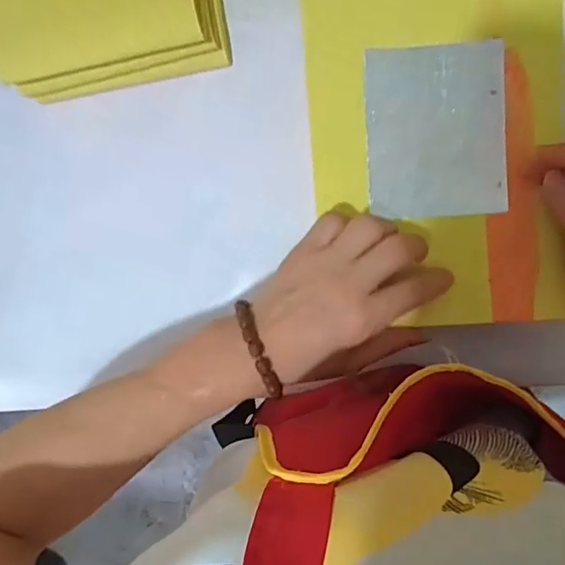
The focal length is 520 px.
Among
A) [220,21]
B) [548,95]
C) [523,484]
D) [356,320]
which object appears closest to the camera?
[523,484]

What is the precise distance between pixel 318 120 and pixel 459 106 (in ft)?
0.296

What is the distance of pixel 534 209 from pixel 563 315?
0.070 meters

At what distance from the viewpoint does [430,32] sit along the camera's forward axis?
0.335 meters

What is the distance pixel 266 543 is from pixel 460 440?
0.298 ft

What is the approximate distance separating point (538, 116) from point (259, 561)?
0.301m

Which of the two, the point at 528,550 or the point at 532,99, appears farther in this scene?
the point at 532,99

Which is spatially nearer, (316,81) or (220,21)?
(316,81)

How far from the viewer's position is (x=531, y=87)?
320mm

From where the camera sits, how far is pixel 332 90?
0.343 meters

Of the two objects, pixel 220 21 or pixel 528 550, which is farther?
pixel 220 21

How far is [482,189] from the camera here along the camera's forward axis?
1.081ft

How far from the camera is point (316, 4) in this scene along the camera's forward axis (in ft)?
1.103

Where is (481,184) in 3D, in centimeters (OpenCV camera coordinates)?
(12.9, -6.3, 33.0)

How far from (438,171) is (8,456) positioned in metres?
0.308

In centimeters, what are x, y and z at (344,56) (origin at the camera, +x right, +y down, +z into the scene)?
(4.1, -13.8, 34.1)

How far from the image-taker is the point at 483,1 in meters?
0.326

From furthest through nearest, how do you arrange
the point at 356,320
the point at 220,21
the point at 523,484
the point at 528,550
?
1. the point at 220,21
2. the point at 356,320
3. the point at 523,484
4. the point at 528,550

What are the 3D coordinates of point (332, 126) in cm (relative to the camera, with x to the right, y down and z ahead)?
(3.4, -9.8, 34.5)

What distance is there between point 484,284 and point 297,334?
0.413 feet

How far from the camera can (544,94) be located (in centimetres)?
31.7

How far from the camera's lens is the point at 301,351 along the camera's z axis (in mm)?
292

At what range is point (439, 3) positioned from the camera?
13.05 inches
